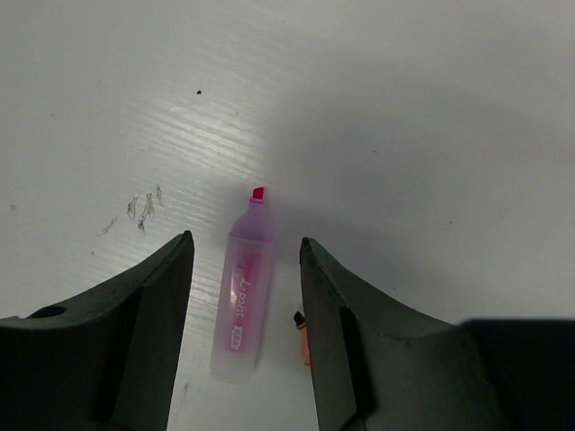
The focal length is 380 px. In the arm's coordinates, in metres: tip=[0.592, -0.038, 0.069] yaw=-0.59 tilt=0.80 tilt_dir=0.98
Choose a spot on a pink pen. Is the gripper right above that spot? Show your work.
Pink pen: pixel (249, 258)
Where the gripper would land: (251, 228)
Error right in the picture ~ -0.001 m
Error up in the picture ~ -0.014 m
Picture right, in the arm's axes = (cos(yaw), sin(yaw)) = (cos(-0.59), sin(-0.59)) = (0.831, -0.556)
Picture up, in the arm's axes = (-sin(yaw), cos(yaw)) = (0.556, 0.831)
Move = error right * picture right + error up * picture up = -0.001 * (0.831, -0.556) + (-0.014) * (0.556, 0.831) = (-0.009, -0.011) m
New position = tip + move = (0.592, -0.038) + (-0.009, -0.011) = (0.583, -0.049) m
Length of the move = sqrt((-0.009)**2 + (-0.011)**2) = 0.014 m
Lined up (within 0.02 m)? 0.014 < 0.02, so yes
